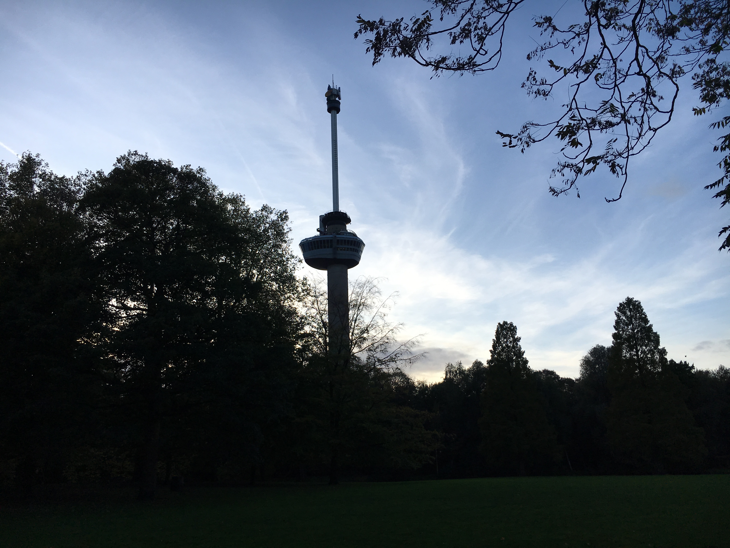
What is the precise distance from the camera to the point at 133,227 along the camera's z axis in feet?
68.7

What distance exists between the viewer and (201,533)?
11672 millimetres

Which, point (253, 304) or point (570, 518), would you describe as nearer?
point (570, 518)

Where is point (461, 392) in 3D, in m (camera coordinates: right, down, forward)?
(11.57, 14.22, 59.62)

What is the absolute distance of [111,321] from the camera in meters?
19.5

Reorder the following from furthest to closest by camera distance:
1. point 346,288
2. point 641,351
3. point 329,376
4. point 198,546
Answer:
point 346,288
point 641,351
point 329,376
point 198,546

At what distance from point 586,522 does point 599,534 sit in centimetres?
160

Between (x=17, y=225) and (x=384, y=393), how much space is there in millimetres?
19409

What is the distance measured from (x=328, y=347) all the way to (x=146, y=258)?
13139 millimetres

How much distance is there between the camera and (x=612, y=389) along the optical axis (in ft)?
133

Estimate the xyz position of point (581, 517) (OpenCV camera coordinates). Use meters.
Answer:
(5.30, 5.94, 12.14)

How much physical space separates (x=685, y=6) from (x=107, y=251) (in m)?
19.4

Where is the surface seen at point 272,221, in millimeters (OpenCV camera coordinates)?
(-5795, -3296, 31031)

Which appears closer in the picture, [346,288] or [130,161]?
[130,161]

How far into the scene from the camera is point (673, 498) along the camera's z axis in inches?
594

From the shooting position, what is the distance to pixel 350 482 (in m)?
37.8

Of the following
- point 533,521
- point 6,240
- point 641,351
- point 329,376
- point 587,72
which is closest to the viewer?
point 587,72

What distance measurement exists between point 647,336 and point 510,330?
11.2m

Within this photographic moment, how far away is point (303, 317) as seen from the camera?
94.0 ft

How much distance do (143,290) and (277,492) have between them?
11.9m

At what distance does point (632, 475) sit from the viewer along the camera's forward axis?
37.5 metres

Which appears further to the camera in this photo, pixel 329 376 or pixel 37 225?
pixel 329 376

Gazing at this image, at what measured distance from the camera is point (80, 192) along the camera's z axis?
73.5 feet
